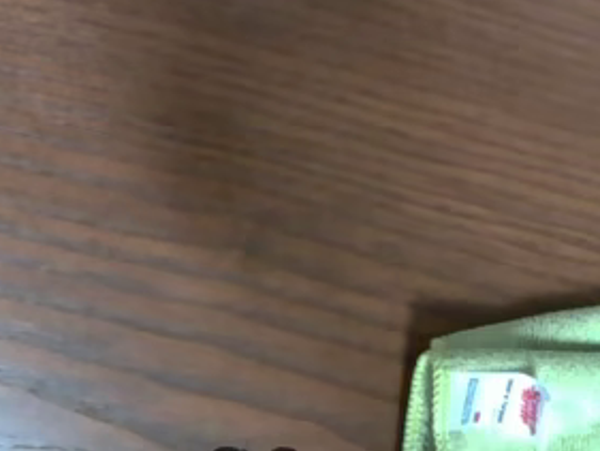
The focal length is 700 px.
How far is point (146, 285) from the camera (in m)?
0.231
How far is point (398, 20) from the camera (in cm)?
24.9
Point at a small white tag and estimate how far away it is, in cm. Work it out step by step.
Position in the image: (494, 398)
Edges: (494, 430), (499, 373)
Span in the image = sqrt((499 - 494)**2 + (430 - 373)**2) = 57 px
True span ~ 2.0 cm
Depth = focal length * true span / span in the image = 700 * 2.0 / 57 = 24.6 cm
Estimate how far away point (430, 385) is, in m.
0.237
